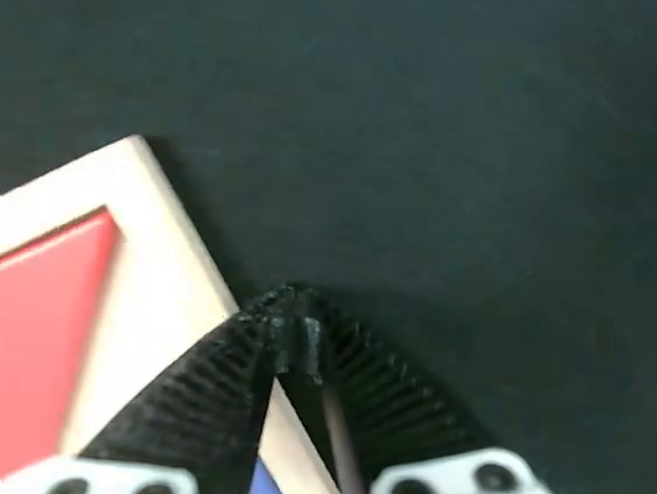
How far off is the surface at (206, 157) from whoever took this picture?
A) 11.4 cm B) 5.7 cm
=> A)
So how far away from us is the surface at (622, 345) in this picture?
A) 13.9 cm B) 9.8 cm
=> A)
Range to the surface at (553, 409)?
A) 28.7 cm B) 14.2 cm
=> B)
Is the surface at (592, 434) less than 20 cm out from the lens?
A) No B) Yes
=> B)
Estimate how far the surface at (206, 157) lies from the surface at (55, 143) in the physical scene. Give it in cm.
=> 3.1 cm
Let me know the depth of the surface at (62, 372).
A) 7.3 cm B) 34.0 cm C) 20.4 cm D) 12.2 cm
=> D)
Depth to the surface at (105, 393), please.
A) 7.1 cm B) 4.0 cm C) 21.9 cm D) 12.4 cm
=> D)
